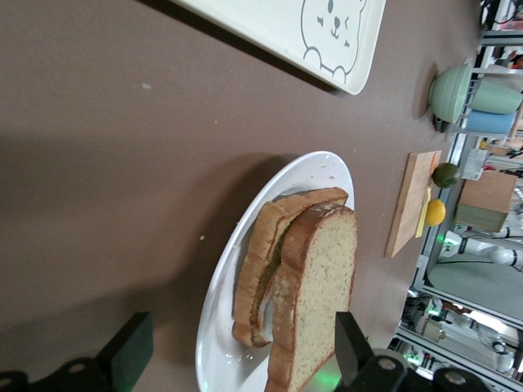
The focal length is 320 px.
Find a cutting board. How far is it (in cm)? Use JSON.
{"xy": [417, 180], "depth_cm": 70.8}
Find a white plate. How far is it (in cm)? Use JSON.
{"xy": [227, 365], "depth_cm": 23.4}
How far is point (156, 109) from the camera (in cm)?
15.9
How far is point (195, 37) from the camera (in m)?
0.166
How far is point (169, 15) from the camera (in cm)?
15.1
